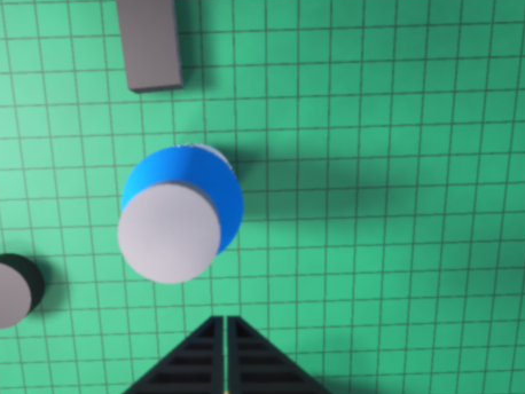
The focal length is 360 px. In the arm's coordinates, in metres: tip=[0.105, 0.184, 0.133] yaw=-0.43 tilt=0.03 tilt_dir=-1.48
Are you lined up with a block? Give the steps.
Block: pixel (146, 10)
Going straight down, the gripper lands at: (220, 234)
Offset right in the picture ≈ -0.041 m
Offset up in the picture ≈ 0.138 m
Picture right, in the arm's axes = (cos(yaw), sin(yaw)) = (cos(-0.43), sin(-0.43)) = (0.909, -0.417)
Picture up, in the arm's axes = (-sin(yaw), cos(yaw)) = (0.417, 0.909)
Move = offset right · picture right + offset up · picture up = -0.041 · (0.909, -0.417) + 0.138 · (0.417, 0.909) = (0.020, 0.143) m
Goal = tip + move = (0.105, 0.184) + (0.020, 0.143) = (0.125, 0.327) m
Distance to move = √(0.020² + 0.143²) = 0.144 m
Lined up (within 0.02 m)? 0.144 ≥ 0.02, so no
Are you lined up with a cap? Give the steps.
Cap: pixel (1, 290)
Going straight down, the gripper lands at: (220, 234)
Offset right in the picture ≈ -0.146 m
Offset up in the picture ≈ -0.031 m
Picture right, in the arm's axes = (cos(yaw), sin(yaw)) = (cos(-0.43), sin(-0.43)) = (0.909, -0.417)
Picture up, in the arm's axes = (-sin(yaw), cos(yaw)) = (0.417, 0.909)
Move = offset right · picture right + offset up · picture up = -0.146 · (0.909, -0.417) + (-0.031) · (0.417, 0.909) = (-0.146, 0.033) m
Goal = tip + move = (0.105, 0.184) + (-0.146, 0.033) = (-0.041, 0.217) m
Distance to move = √((-0.146)² + 0.033²) = 0.150 m
Lined up (within 0.02 m)? 0.150 ≥ 0.02, so no
